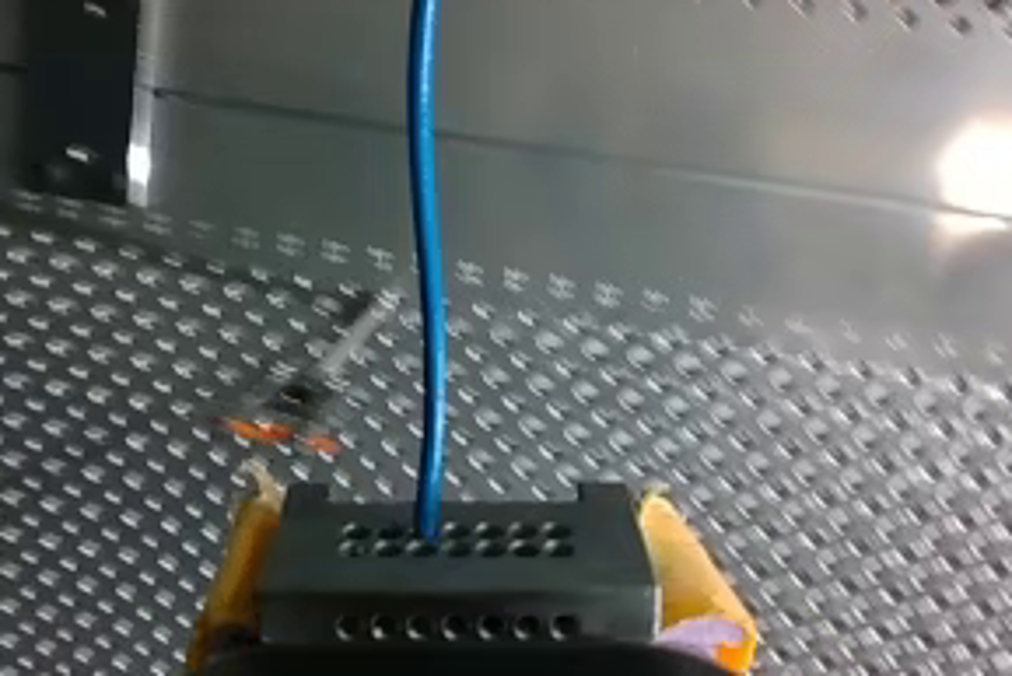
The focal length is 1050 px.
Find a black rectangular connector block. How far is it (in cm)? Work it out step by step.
Location: (82, 22)
Endpoints: (26, 78), (131, 82)
Size in the image = √((131 - 26)² + (82 - 78)²) = 105 px
Physical size ≈ 4.6 cm
Distance from the camera = focal length × physical size / size in the image = 1050 × 4.6 / 105 = 46.0 cm
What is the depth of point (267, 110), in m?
0.44
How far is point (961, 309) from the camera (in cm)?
43.2
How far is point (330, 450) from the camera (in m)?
0.48
